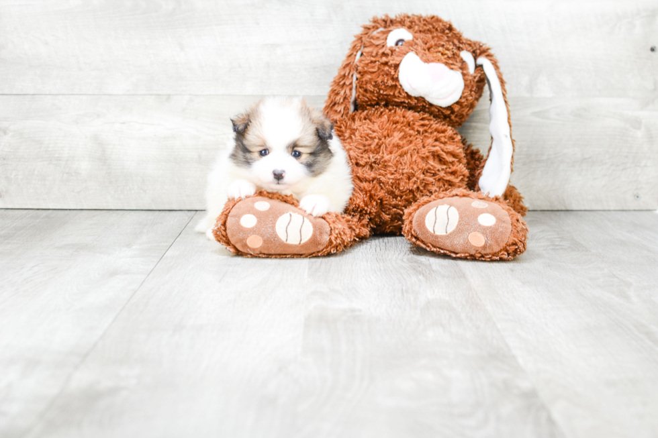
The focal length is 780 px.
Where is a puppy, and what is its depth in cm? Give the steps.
Position in the image: (280, 159)
Edges: (209, 174), (342, 149)
Size in the image = √((342 − 209)² + (174 − 149)²) = 135 px
True size ≈ 21.3 cm
Distance = focal length × true size ÷ size in the image = 780 × 21.3 ÷ 135 = 123.1 cm
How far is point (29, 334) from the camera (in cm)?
95.2
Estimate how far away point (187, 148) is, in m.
1.504
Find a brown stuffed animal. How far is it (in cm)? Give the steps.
Position in the image: (403, 154)
Edges: (258, 256), (497, 71)
Size in the image = √((497 − 258)² + (256 − 71)²) = 302 px
True size ≈ 50.7 cm
Distance = focal length × true size ÷ size in the image = 780 × 50.7 ÷ 302 = 130.9 cm
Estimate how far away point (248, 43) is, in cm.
146.5
